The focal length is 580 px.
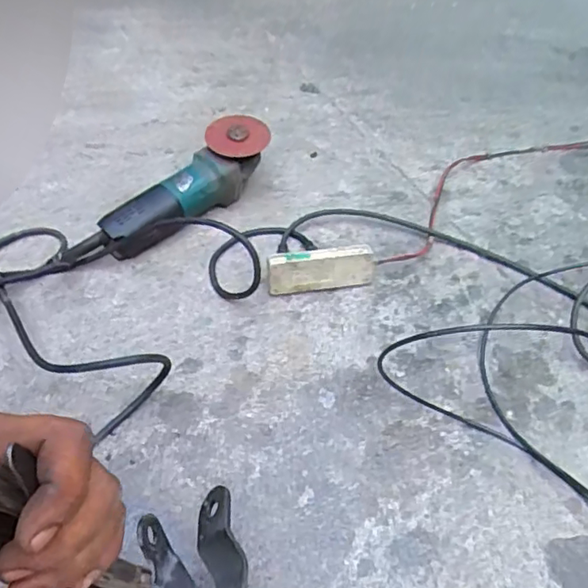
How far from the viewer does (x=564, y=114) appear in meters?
1.088

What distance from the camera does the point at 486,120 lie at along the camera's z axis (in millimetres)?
1068

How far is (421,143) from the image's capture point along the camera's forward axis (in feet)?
3.312

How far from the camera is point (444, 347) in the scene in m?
0.708

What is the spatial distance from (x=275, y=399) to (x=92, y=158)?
0.505m

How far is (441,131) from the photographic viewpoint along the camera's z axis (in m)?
1.028

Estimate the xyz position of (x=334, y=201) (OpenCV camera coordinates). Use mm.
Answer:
(61, -137, 867)

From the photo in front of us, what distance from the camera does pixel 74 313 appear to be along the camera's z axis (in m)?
0.703

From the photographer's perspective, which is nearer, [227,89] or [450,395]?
[450,395]

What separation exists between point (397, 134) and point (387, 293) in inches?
14.68

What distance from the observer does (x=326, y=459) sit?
599mm

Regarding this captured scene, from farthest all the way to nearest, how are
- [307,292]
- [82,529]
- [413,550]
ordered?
[307,292] > [413,550] > [82,529]

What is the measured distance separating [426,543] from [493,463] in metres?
0.121

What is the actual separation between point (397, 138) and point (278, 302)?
17.11 inches

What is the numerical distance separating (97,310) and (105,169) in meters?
0.272

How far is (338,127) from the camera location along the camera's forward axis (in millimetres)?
1007

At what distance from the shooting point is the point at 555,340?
73.4 cm

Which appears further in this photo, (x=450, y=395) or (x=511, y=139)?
(x=511, y=139)

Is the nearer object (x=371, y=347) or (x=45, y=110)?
(x=371, y=347)

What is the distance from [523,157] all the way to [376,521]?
71.5 cm

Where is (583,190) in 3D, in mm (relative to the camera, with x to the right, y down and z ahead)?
(483, -172, 974)

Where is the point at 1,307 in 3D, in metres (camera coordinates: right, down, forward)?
(-0.343, 0.016, 0.684)

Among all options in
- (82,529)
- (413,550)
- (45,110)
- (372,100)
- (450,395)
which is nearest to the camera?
(82,529)
